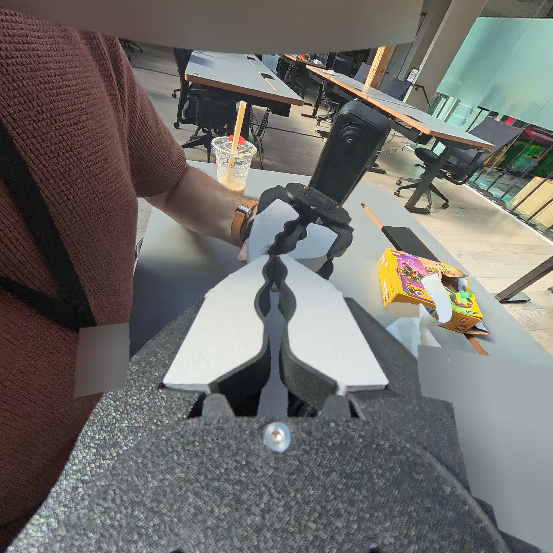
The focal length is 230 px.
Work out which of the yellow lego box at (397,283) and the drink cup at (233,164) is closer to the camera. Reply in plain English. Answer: It looks like the yellow lego box is nearer.
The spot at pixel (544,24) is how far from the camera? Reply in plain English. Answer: The depth is 287.2 centimetres.
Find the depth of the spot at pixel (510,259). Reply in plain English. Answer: I'd estimate 228.3 centimetres.
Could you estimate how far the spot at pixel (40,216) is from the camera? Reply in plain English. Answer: Its depth is about 15.9 centimetres.
